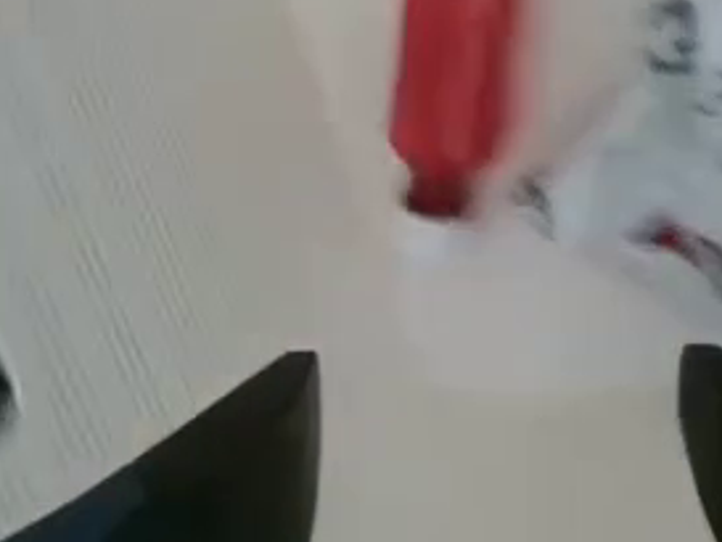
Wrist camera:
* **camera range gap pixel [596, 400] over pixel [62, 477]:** 0.11m
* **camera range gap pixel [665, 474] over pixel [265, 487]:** 0.25m
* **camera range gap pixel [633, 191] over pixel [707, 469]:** 0.20m
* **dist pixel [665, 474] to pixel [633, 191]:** 0.12m
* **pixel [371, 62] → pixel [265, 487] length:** 0.27m
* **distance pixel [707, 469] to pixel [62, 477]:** 0.18m
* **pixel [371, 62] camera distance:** 0.33m
